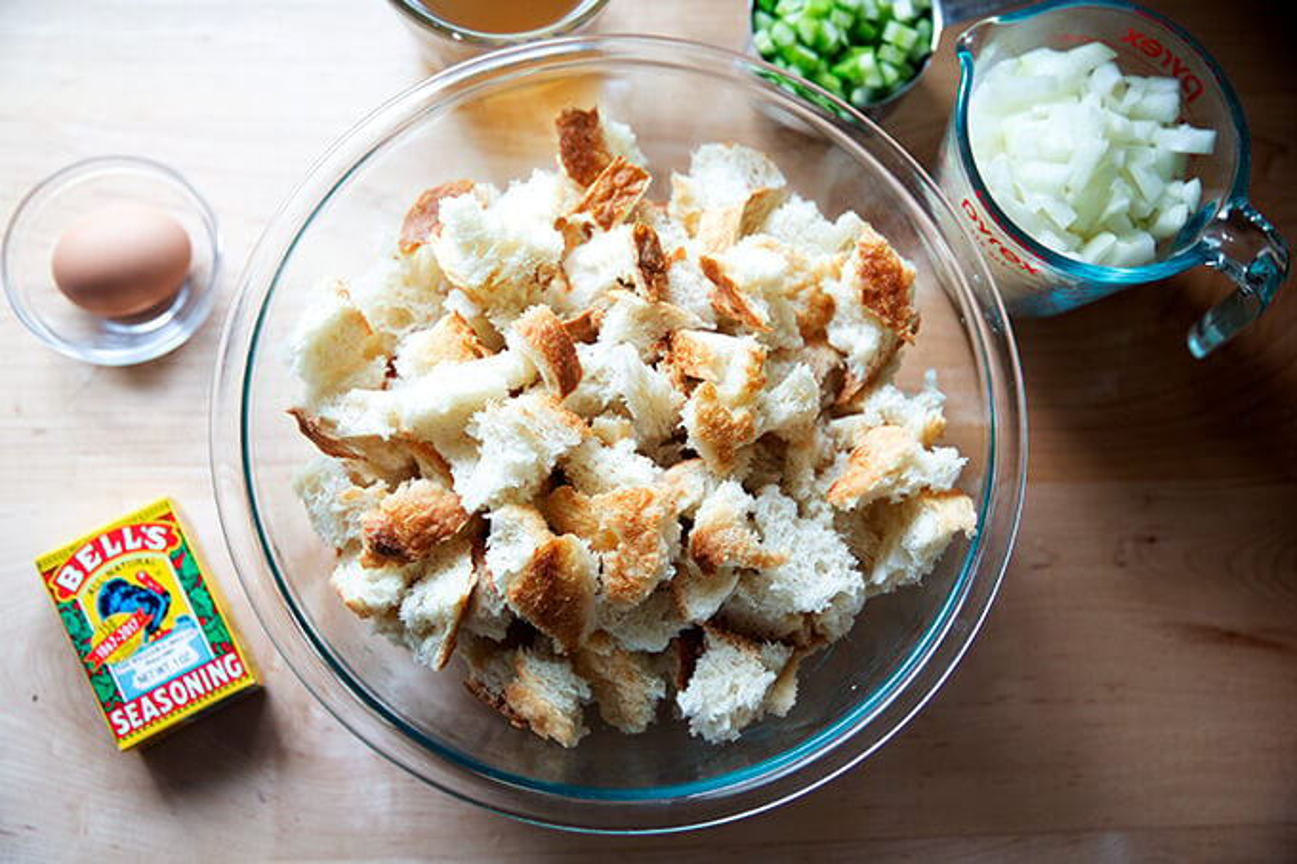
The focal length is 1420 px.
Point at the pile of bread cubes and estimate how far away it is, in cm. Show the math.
Pixel: (620, 435)
Edges: (300, 424), (958, 452)
Span in pixels = √((958 − 300)² + (452 − 424)²) = 659 px
Actual span ≈ 22.8 cm
Distance from the camera = focal length × actual span ÷ span in pixels = 1420 × 22.8 ÷ 659 = 49.1 cm
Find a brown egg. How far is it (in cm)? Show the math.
Pixel: (123, 260)
Edges: (54, 275), (189, 245)
Span in pixels = √((189 − 54)² + (275 − 245)²) = 138 px
Actual span ≈ 5.6 cm
Distance from the camera = focal length × actual span ÷ span in pixels = 1420 × 5.6 ÷ 138 = 57.6 cm
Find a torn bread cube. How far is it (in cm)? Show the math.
Pixel: (802, 567)
Edges: (761, 491), (838, 634)
Span in pixels = √((838 − 761)² + (634 − 491)²) = 162 px
Actual span ≈ 5.6 cm
Distance from the camera = focal length × actual span ÷ span in pixels = 1420 × 5.6 ÷ 162 = 49.1 cm
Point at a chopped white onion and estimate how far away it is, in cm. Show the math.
Pixel: (1086, 153)
Edges: (983, 79), (1185, 222)
Span in pixels = √((1185 − 983)² + (222 − 79)²) = 247 px
Actual span ≈ 9.7 cm
Distance from the camera = focal length × actual span ÷ span in pixels = 1420 × 9.7 ÷ 247 = 55.8 cm
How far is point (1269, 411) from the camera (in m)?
0.599
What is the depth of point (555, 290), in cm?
51.0
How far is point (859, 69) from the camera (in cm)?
57.2
